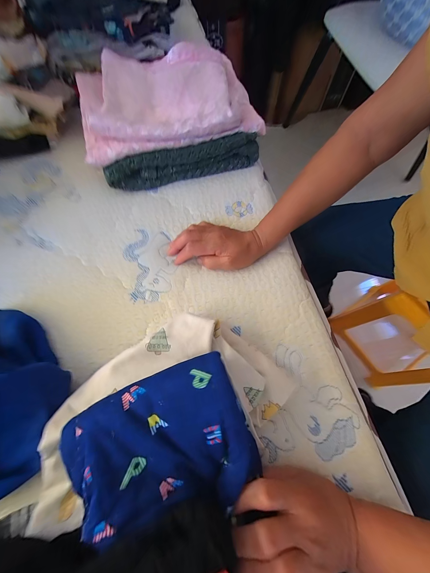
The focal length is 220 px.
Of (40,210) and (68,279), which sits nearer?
(68,279)

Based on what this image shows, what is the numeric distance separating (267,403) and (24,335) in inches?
13.16

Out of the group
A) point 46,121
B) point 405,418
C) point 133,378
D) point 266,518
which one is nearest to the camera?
point 266,518

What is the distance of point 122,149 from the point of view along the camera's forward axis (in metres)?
0.370

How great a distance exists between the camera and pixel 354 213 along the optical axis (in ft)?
1.504

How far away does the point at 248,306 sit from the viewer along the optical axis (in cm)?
33.6

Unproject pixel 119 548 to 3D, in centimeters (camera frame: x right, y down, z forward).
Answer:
(-7.5, 20.8, 17.0)

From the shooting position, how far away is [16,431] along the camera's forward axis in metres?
0.234

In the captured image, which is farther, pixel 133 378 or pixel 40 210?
pixel 40 210

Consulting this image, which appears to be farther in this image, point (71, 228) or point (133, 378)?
point (71, 228)

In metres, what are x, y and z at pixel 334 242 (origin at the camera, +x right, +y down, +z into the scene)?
(0.264, -0.096, 0.484)

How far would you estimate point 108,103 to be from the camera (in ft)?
1.319

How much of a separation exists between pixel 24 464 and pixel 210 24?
1756 mm

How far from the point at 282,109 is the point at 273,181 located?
41.2 centimetres

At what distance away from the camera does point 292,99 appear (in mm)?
1257

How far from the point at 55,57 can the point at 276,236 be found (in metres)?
0.580

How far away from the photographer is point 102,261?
1.210 ft

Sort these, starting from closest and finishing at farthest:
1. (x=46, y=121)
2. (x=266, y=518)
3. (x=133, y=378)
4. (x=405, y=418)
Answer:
(x=266, y=518) → (x=133, y=378) → (x=405, y=418) → (x=46, y=121)

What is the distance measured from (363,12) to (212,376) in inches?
55.87

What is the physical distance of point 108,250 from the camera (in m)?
0.379

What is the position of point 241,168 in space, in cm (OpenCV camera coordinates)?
(5.4, -23.7, 44.6)

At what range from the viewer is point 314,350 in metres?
0.308

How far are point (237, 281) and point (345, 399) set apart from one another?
0.219 m
